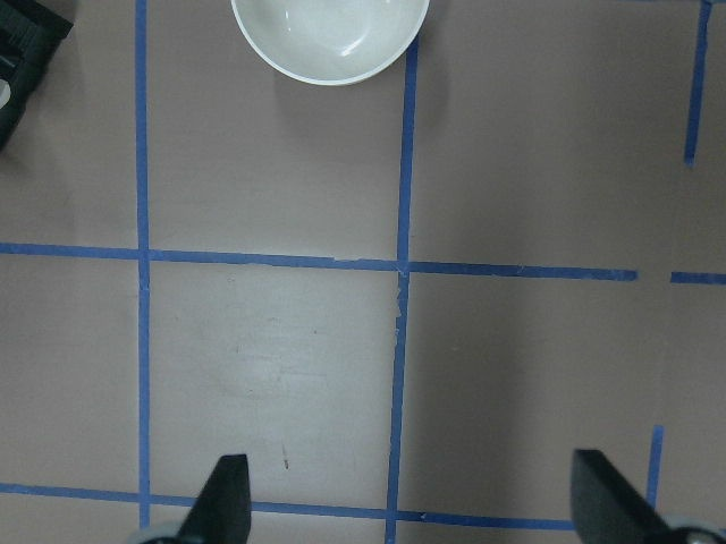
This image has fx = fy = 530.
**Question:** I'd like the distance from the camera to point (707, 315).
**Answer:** Approximately 0.473 m.

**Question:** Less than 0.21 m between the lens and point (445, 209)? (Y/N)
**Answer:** N

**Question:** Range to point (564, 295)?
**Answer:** Maybe 0.476 m.

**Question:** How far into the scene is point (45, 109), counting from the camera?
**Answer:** Maybe 0.471 m.

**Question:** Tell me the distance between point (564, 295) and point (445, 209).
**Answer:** About 0.132 m, straight-line.

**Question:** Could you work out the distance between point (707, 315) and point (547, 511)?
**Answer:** Roughly 0.234 m in a straight line.

